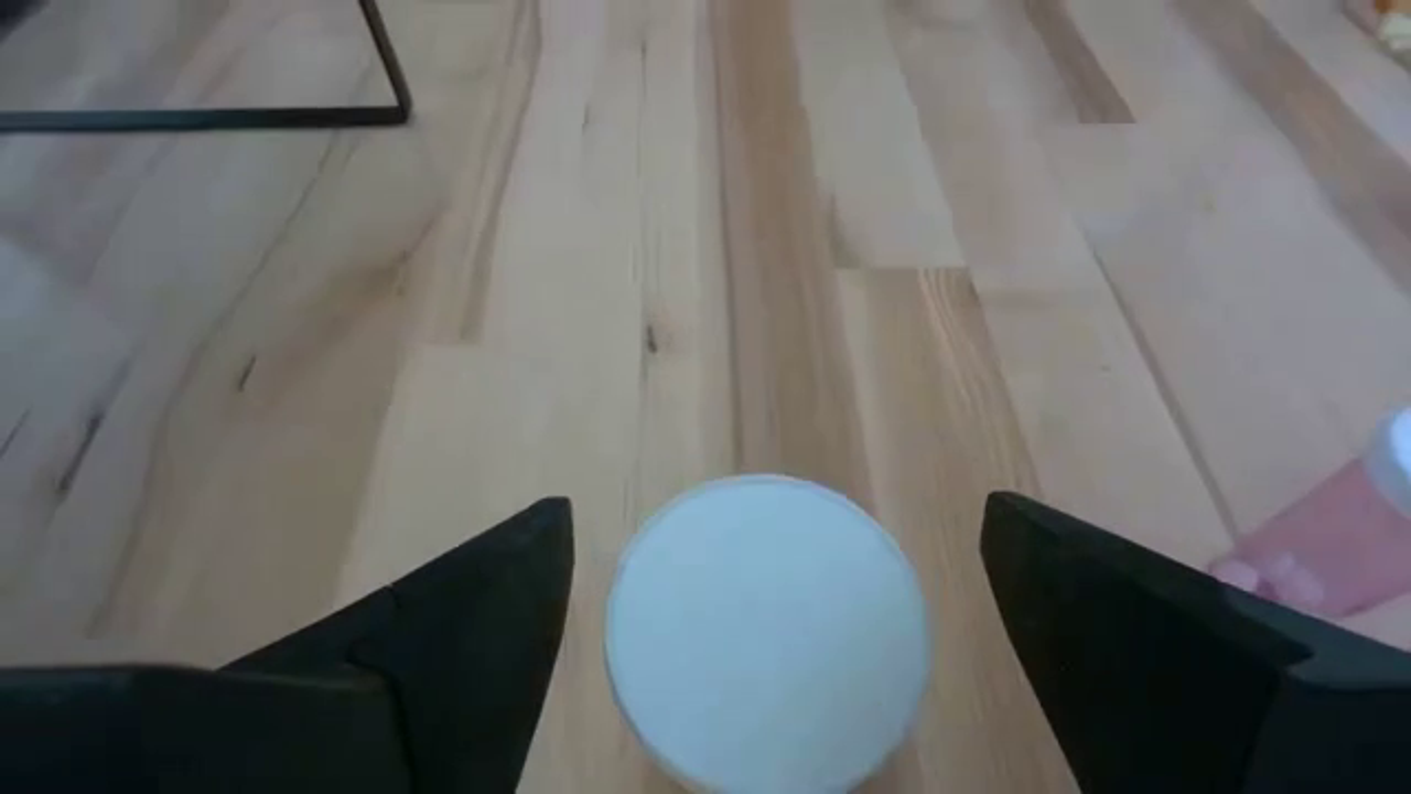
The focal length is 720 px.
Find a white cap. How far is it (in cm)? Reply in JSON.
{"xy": [768, 629], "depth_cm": 9.5}
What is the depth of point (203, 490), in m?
0.183
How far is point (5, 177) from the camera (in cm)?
25.9
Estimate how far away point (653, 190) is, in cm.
25.5
